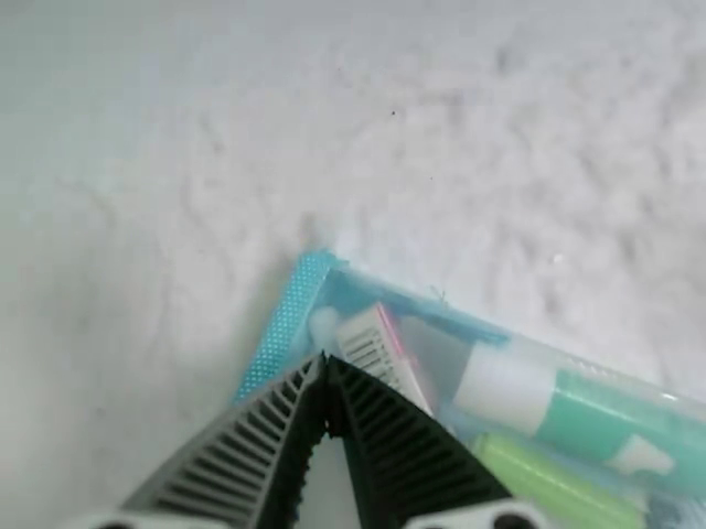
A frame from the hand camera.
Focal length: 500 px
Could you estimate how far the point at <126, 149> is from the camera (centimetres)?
The camera is 18.0 centimetres from the point at <126, 149>.
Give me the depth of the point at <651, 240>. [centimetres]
Somewhere near 15.5 centimetres.
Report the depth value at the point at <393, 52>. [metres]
I'd say 0.176 metres.
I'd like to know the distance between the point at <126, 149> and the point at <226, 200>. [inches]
Best guess: 1.7 inches.
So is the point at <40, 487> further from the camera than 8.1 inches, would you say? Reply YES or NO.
NO.
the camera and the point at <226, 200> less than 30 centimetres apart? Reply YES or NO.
YES.
